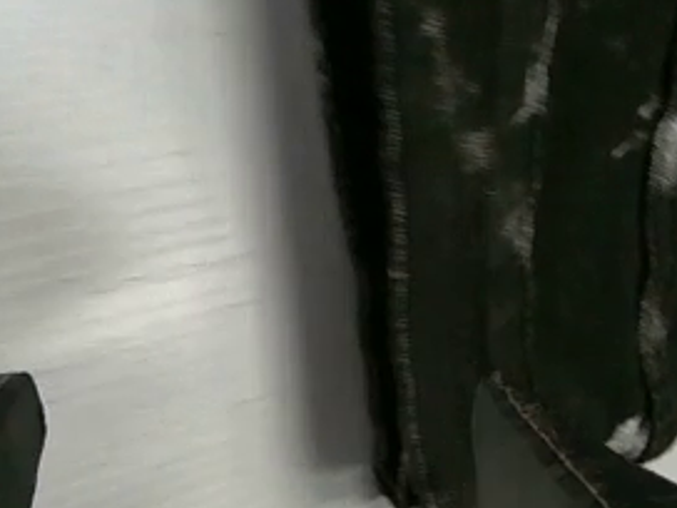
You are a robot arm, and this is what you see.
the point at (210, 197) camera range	18.9 cm.
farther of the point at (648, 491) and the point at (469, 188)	The point at (469, 188).
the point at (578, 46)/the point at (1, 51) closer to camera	The point at (1, 51).
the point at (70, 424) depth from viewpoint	17.8 cm.
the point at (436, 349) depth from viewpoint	20.1 cm.
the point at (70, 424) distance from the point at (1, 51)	6.8 cm.
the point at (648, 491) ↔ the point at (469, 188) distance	10.2 cm.
